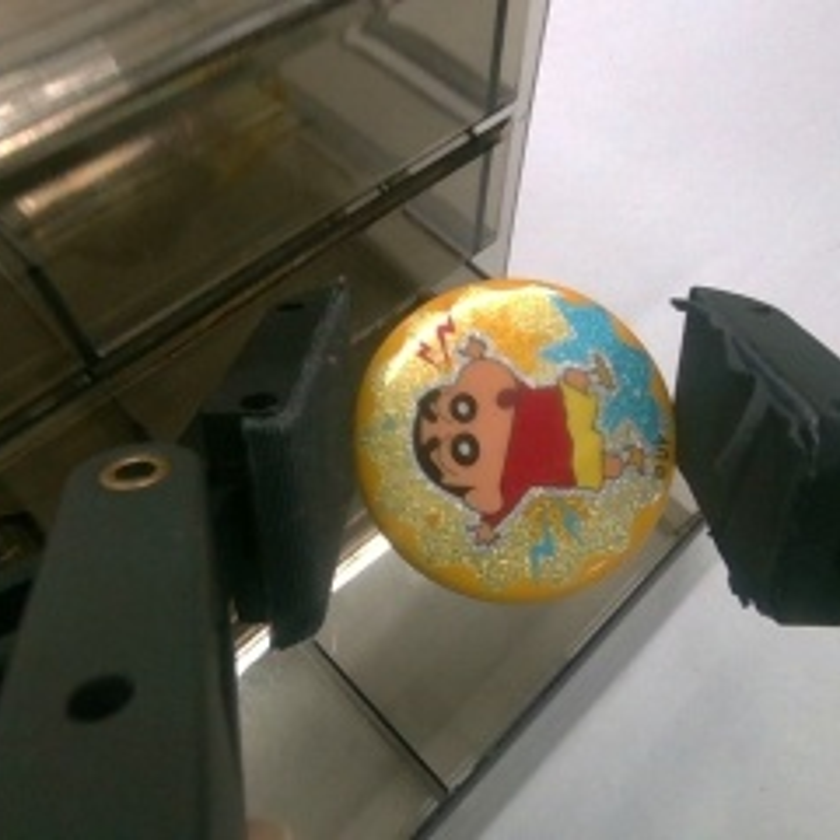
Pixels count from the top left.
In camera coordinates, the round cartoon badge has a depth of 10 centimetres.
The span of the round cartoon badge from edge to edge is 4 centimetres.
